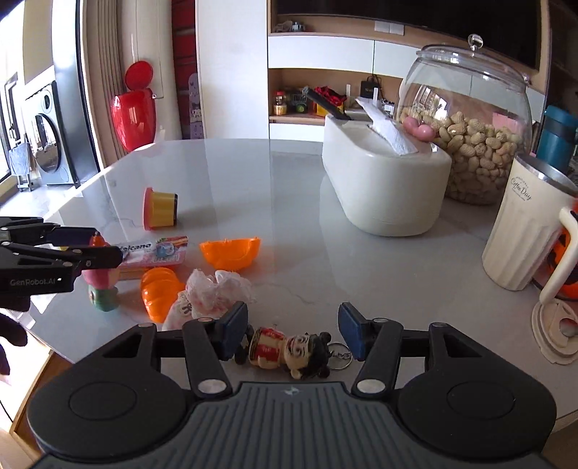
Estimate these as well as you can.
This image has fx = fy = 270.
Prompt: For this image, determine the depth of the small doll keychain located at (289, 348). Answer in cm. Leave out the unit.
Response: 15.9

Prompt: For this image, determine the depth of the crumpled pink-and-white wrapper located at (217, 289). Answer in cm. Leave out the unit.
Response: 17.9

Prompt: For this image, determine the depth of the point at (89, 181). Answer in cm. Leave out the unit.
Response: 45.5

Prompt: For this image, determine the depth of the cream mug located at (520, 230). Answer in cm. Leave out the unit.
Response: 18.8

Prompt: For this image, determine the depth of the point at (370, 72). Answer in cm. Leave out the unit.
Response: 114.7

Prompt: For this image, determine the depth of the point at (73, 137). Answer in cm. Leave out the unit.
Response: 121.0

